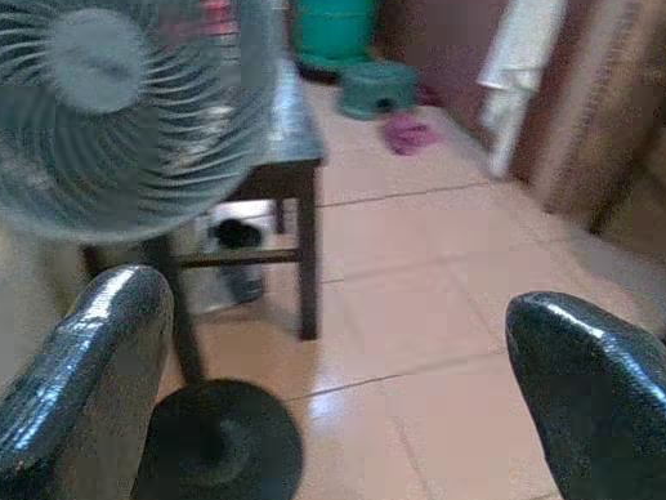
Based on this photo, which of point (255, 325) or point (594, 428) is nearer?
point (594, 428)

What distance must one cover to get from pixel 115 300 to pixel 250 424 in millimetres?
807

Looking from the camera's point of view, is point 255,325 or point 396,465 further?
point 255,325

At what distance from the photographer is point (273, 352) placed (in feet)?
3.099

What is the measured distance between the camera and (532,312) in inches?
3.68

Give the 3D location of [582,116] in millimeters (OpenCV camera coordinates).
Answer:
(537, -286, 1163)

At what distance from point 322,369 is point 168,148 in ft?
2.150

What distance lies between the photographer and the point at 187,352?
662 mm

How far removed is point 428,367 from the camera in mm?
948

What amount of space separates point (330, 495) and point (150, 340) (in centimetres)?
78.7

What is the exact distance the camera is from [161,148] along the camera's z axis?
0.344m

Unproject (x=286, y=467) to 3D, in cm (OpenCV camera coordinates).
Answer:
(-7.2, 33.7, 79.5)

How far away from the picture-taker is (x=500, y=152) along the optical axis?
4.454 feet

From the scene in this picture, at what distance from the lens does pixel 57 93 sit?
0.310m

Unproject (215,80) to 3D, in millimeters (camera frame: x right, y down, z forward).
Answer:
(-76, -110, 341)

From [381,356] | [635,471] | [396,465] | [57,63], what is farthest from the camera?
[381,356]

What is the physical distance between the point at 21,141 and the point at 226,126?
0.128 m

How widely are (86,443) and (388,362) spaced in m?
0.915

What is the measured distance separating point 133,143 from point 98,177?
32 millimetres

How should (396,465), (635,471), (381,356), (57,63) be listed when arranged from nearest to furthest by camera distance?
1. (635,471)
2. (57,63)
3. (396,465)
4. (381,356)

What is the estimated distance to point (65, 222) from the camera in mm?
336

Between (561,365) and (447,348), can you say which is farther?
(447,348)

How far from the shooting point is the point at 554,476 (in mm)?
88
